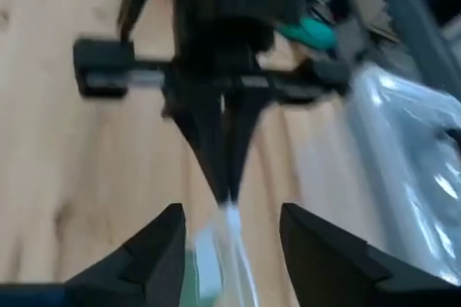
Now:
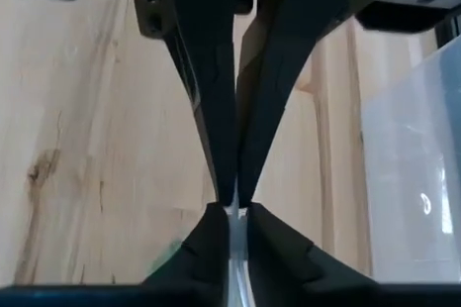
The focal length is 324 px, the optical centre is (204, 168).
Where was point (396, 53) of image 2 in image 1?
[313, 112]
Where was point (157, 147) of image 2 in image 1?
[147, 192]
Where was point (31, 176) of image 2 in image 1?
[55, 220]
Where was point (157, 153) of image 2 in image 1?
[148, 197]
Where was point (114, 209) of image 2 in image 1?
[119, 241]
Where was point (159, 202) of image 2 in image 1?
hidden
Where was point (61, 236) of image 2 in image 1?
[82, 264]
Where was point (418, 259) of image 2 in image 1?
hidden
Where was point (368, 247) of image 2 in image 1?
hidden
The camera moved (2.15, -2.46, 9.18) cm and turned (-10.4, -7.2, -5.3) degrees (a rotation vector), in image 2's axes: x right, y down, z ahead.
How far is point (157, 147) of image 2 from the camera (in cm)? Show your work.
In image 1: (147, 192)
Lens distortion: small
Without the rotation = (147, 192) rotated by (10.4, 7.2, 5.3) degrees = (189, 130)
Shift in x = 189 - 157 = 32 px
Pixels from centre = 189 - 204 = -15 px
Depth = (focal length * move right - pixels from centre * move ahead) / shift = (324 * 2.15 - (-15) * 9.18) / 32 = (696.6 - (-137.7)) / 32 = 834.3 / 32 = 26.1 cm
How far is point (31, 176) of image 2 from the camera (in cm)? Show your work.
In image 1: (55, 220)
Lens distortion: small
Without the rotation = (55, 220) rotated by (10.4, 7.2, 5.3) degrees = (102, 148)
Shift in x = 102 - 31 = 71 px
Pixels from centre = 102 - 204 = -102 px
Depth = (focal length * move right - pixels from centre * move ahead) / shift = (324 * 2.15 - (-102) * 9.18) / 71 = (696.6 - (-936.36)) / 71 = 1632.96 / 71 = 23.0 cm
